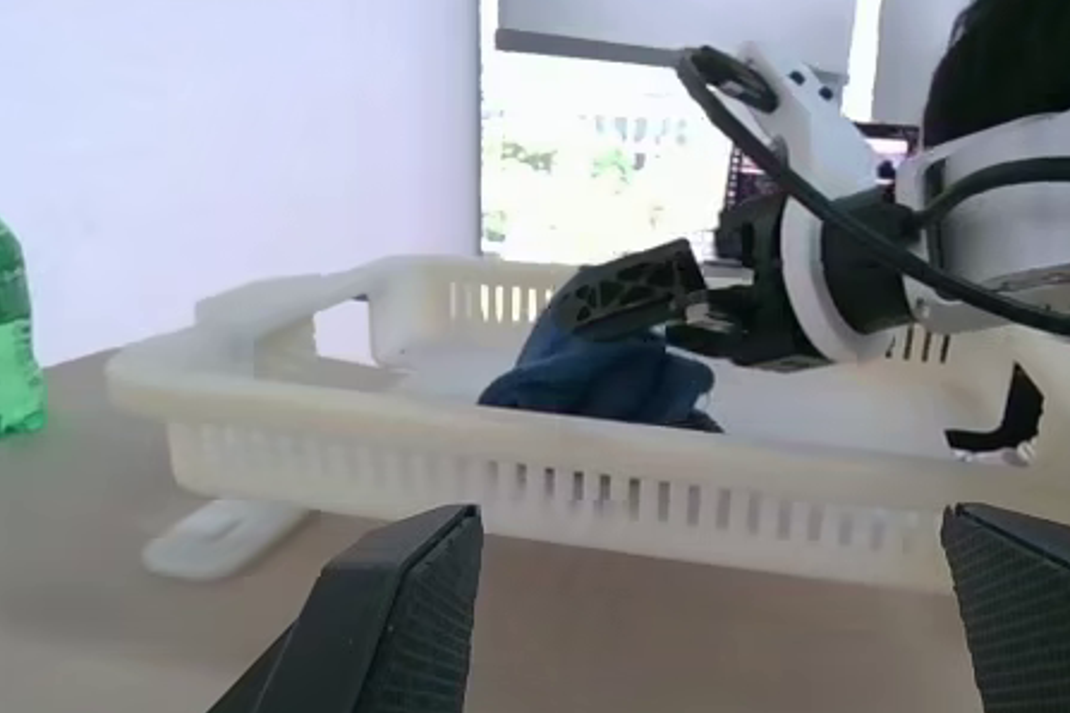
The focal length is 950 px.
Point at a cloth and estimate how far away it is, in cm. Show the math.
Pixel: (630, 379)
Edges: (521, 356), (711, 379)
Span in the image = √((711 − 521)² + (379 − 356)²) = 191 px
True span ≈ 7.4 cm
Depth = focal length × true span / span in the image = 950 × 7.4 / 191 = 36.8 cm
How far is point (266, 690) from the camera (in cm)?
6.6
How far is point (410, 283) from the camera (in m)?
0.548
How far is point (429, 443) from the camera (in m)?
0.305
